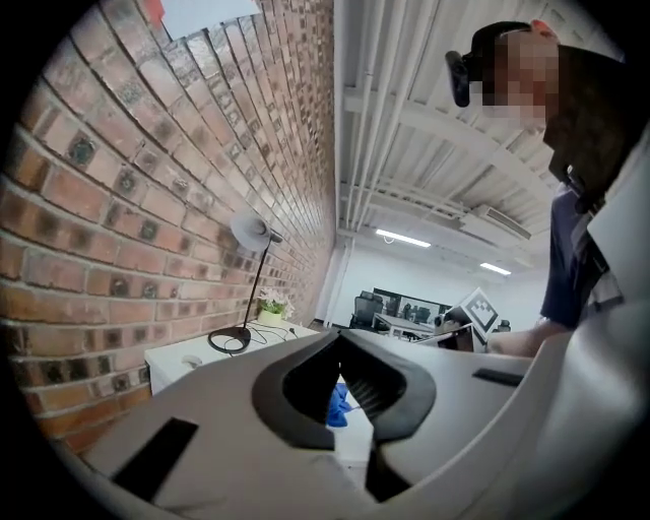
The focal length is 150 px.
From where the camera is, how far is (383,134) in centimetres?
133.1

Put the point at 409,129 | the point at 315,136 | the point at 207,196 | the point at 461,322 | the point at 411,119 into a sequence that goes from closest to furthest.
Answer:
the point at 461,322 → the point at 207,196 → the point at 315,136 → the point at 411,119 → the point at 409,129

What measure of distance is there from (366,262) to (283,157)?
373.2cm

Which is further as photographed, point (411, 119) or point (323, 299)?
point (323, 299)

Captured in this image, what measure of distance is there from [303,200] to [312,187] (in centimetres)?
17.8

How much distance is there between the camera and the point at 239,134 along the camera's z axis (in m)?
0.326

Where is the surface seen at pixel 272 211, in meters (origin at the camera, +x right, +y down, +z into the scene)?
(-0.298, -0.191, 0.661)

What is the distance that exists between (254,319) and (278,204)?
59.9 cm

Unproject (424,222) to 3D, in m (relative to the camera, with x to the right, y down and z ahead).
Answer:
(1.739, -0.611, 2.823)

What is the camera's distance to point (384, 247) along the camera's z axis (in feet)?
12.509

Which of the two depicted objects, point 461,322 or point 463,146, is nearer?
point 461,322

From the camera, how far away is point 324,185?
1.429m

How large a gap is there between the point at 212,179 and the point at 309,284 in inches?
71.85

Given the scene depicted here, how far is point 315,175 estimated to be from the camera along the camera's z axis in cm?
109.1

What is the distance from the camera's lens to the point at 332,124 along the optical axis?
1045 millimetres

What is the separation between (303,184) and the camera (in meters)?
0.922

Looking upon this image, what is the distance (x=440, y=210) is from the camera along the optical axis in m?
2.253

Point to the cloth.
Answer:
(336,401)
